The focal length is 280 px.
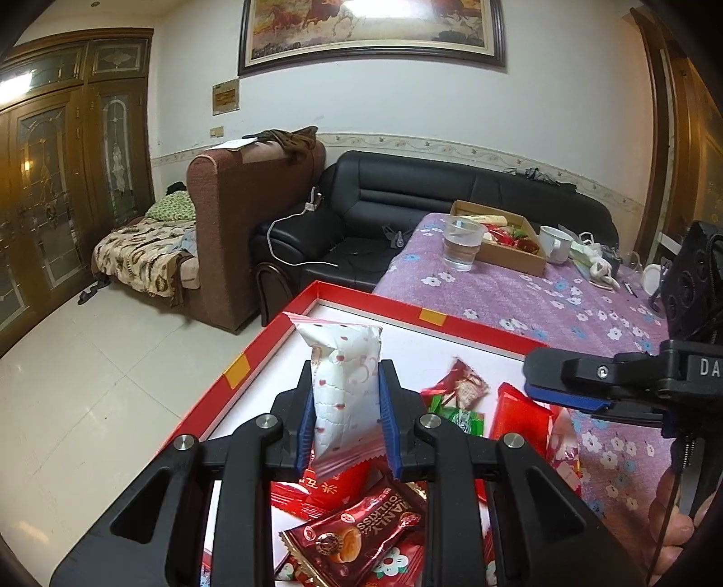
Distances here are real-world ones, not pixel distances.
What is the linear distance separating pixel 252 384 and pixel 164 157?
10.299 feet

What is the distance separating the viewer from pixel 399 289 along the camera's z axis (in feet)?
1.156

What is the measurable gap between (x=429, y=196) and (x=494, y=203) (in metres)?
0.370

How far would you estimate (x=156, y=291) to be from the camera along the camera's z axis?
4.506 ft

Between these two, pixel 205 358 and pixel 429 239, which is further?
pixel 205 358

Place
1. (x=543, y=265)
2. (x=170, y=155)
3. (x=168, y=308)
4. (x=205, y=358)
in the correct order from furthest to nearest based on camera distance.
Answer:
(x=170, y=155)
(x=168, y=308)
(x=205, y=358)
(x=543, y=265)

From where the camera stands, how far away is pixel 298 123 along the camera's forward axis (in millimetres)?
1689

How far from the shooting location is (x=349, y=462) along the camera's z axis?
9.9 centimetres

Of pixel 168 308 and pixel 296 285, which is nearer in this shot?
pixel 296 285

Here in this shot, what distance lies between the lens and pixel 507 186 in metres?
1.279

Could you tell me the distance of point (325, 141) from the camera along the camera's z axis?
1.698m

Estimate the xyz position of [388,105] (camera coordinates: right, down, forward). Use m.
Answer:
(0.259, -1.208, 1.450)

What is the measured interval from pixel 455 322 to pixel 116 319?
6.768ft

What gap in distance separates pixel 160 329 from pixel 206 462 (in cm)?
171.9

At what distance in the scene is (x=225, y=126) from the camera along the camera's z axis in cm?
185.7

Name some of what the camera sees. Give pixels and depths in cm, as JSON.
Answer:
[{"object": "black sofa", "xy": [406, 203], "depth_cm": 143.9}, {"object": "purple flowered tablecloth", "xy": [519, 294], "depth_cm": 36.4}, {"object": "white mug", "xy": [558, 241], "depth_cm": 44.3}, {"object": "white floor", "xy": [128, 376], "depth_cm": 106.5}]

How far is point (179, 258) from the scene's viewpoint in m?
1.281

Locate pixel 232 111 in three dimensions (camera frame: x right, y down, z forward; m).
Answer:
(-0.931, -1.503, 1.765)
